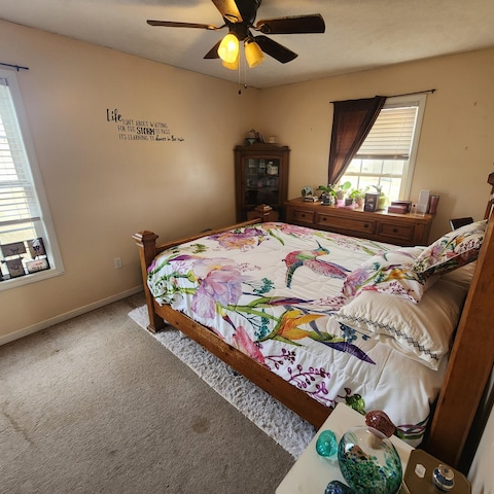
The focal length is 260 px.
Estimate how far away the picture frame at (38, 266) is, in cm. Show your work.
Edge pixels: (25, 268), (48, 262)
Actual size ≈ 20.9 cm
Size in the image = √((48 − 25)² + (268 − 262)²) = 24 px
Depth = focal length × actual size ÷ size in the image = 260 × 20.9 ÷ 24 = 226.4 cm
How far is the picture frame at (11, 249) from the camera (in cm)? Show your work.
Edge pixels: (1, 251), (25, 246)
Actual size ≈ 20.5 cm
Size in the image = √((25 − 1)² + (251 − 246)²) = 25 px
Depth = focal length × actual size ÷ size in the image = 260 × 20.5 ÷ 25 = 213.2 cm
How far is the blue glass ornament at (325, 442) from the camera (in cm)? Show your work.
Edge pixels: (326, 429), (326, 458)
Actual size ≈ 9.9 cm
Size in the image = 458 − 429 = 29 px
Depth = focal length × actual size ÷ size in the image = 260 × 9.9 ÷ 29 = 88.8 cm
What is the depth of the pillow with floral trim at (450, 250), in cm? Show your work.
Edge pixels: (413, 268), (484, 236)
Actual size ≈ 35.9 cm
Size in the image = √((484 − 413)² + (268 − 236)²) = 78 px
Depth = focal length × actual size ÷ size in the image = 260 × 35.9 ÷ 78 = 119.7 cm
